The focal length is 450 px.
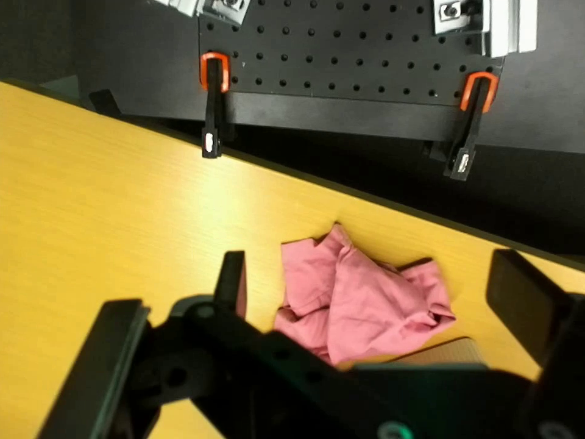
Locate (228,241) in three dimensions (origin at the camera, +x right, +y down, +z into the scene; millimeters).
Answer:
(-82, 28, 568)

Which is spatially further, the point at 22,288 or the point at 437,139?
the point at 22,288

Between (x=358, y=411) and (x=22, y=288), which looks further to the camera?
(x=22, y=288)

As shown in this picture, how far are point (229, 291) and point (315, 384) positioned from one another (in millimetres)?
51

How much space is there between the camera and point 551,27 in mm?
431

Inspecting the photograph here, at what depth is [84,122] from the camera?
20.39 inches

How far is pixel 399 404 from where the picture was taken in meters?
0.08

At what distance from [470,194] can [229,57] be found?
97.5cm

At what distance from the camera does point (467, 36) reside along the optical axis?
1.425ft

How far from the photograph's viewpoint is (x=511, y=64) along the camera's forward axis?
0.45 metres

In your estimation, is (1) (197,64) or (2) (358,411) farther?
(1) (197,64)

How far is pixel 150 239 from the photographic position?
0.58 m

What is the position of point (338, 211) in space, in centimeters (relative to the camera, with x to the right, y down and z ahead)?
(5.5, -1.0, 53.6)

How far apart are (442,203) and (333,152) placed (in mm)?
345

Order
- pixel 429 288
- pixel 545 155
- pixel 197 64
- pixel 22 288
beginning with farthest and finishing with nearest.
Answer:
pixel 545 155, pixel 22 288, pixel 429 288, pixel 197 64

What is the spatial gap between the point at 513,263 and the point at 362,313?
37.9cm

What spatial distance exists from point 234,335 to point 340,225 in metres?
0.45

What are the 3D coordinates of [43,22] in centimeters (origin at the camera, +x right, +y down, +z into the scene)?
(-69.0, -54.5, 123.5)

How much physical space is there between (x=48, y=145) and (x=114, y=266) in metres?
0.17

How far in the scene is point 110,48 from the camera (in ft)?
1.55

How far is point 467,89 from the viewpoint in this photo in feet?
1.45

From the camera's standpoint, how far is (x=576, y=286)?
54.6 centimetres

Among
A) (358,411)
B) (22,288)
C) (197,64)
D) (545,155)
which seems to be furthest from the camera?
(545,155)
